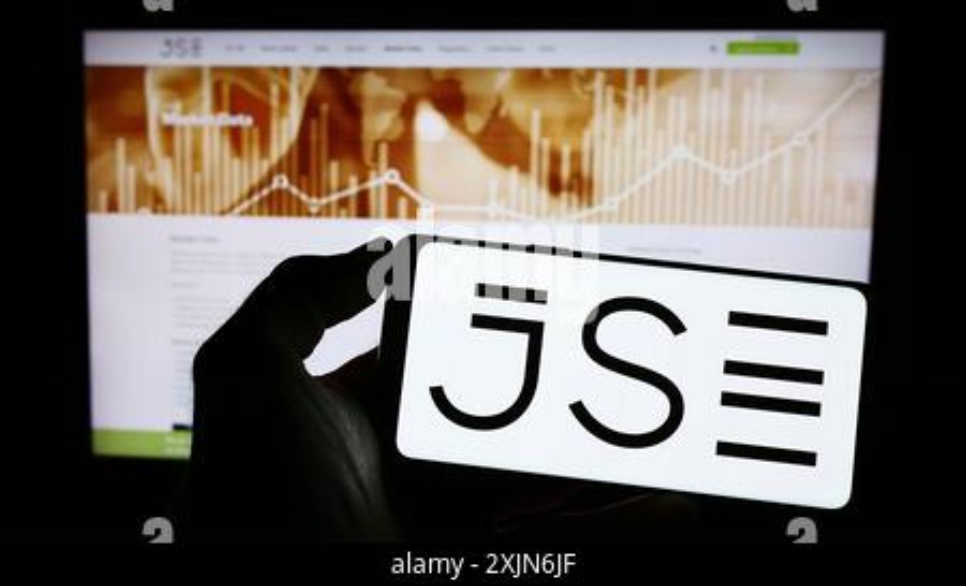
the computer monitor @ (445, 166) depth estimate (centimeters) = 72.2
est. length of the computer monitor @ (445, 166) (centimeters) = 53.0
